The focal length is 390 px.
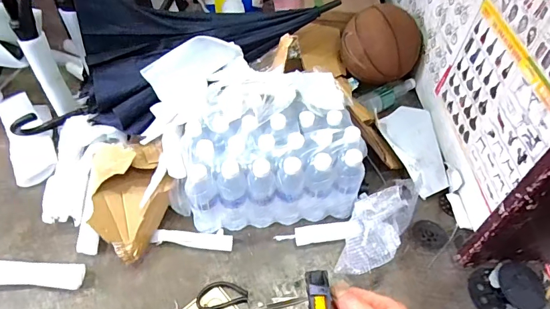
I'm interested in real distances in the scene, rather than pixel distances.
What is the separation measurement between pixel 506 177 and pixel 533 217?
9.5 centimetres

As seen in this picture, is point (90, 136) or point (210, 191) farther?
point (90, 136)

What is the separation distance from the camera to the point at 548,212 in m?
0.713

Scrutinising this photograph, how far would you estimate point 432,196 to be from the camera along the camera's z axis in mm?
968

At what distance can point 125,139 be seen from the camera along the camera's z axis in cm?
101.9

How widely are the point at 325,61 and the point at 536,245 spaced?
0.756 m

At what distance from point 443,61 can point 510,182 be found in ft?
1.321

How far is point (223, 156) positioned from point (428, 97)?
68.1cm

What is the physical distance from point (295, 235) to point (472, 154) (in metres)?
0.449

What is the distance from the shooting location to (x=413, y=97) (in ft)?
4.005

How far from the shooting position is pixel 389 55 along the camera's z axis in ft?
3.657

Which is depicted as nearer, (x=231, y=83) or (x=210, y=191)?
(x=210, y=191)

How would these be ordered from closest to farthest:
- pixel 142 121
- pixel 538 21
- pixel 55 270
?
pixel 538 21 → pixel 55 270 → pixel 142 121

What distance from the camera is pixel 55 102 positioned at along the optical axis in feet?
3.301

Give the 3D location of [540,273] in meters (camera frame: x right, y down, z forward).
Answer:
(0.590, 0.265, 0.869)

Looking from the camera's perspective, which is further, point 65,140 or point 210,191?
point 65,140

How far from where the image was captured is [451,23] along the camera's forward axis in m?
0.992

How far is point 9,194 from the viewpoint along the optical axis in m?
0.963

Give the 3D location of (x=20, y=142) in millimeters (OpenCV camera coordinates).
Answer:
(-659, -30, 1013)

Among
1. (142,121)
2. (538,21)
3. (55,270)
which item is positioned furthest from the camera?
(142,121)

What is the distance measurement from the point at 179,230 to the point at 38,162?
408 millimetres

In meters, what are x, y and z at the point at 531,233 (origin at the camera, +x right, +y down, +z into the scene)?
(0.522, 0.161, 0.797)

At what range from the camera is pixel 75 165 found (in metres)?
0.952
